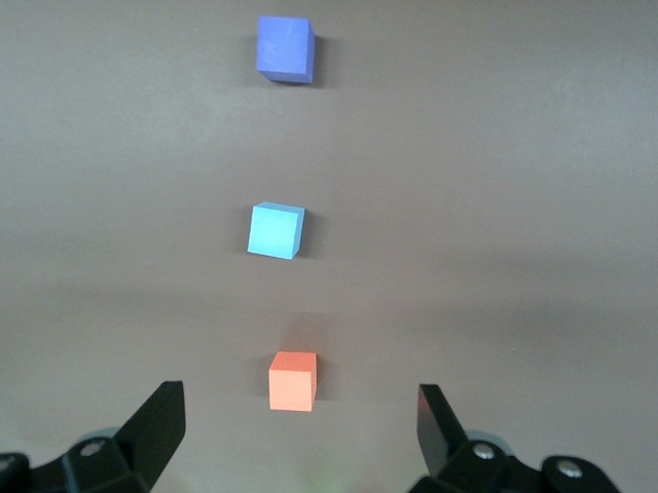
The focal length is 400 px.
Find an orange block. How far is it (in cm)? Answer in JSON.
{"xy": [294, 382], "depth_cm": 56.4}
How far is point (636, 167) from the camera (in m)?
0.522
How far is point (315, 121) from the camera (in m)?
0.538
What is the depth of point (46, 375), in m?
0.653
